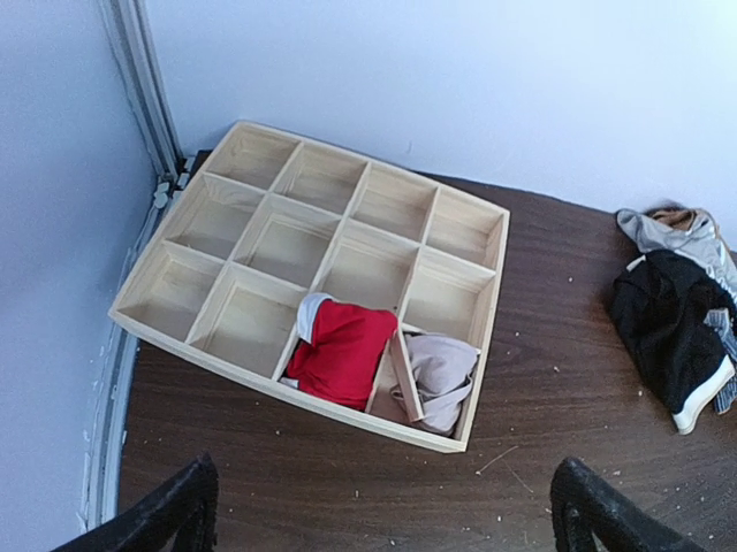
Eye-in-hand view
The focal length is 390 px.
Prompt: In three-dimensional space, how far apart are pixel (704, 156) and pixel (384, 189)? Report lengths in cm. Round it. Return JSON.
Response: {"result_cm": 48}

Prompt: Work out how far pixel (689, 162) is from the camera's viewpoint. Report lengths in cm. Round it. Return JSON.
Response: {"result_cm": 42}

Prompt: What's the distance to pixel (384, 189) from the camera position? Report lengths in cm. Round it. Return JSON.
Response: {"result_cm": 43}

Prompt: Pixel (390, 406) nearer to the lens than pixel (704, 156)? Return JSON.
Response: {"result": true}

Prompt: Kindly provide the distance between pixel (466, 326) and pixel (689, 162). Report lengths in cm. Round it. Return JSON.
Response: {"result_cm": 42}

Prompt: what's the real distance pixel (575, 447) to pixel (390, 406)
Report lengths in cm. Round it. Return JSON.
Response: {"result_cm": 22}

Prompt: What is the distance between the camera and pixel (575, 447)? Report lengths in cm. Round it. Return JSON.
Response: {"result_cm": 37}

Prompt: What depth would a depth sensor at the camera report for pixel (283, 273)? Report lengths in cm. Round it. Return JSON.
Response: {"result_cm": 39}

